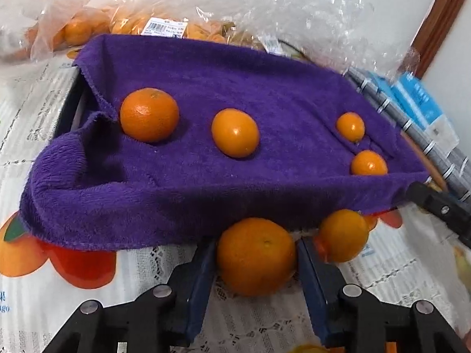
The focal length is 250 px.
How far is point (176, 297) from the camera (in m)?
0.073
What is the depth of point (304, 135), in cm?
24.0
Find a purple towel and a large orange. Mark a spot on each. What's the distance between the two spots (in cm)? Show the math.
Purple towel: pixel (98, 190), depth ≈ 9.0 cm
Large orange: pixel (234, 130), depth ≈ 16.5 cm
Offset across the image ≈ 6.4 cm
Depth offset = 16.5 - 9.0 = 7.5 cm
Straight-line distance = √(offset across the image² + depth offset²) = √(6.4² + 7.5²) = 9.9 cm
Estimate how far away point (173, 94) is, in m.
0.211
